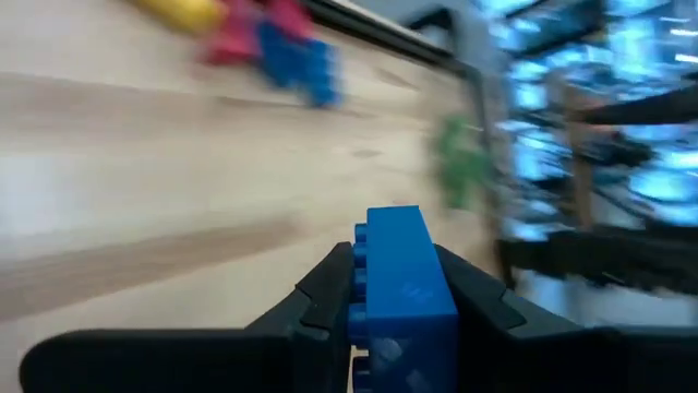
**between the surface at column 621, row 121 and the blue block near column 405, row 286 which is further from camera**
surface at column 621, row 121

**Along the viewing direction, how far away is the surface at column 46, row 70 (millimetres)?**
200

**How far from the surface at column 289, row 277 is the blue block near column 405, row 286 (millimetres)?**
252

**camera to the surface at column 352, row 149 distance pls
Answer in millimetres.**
407

